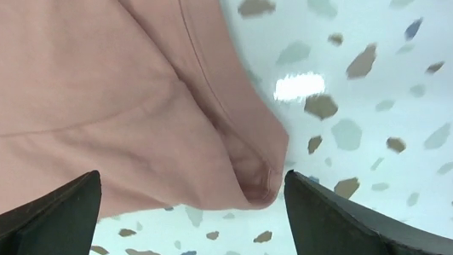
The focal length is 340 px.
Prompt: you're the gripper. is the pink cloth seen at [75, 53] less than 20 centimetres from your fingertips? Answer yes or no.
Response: yes

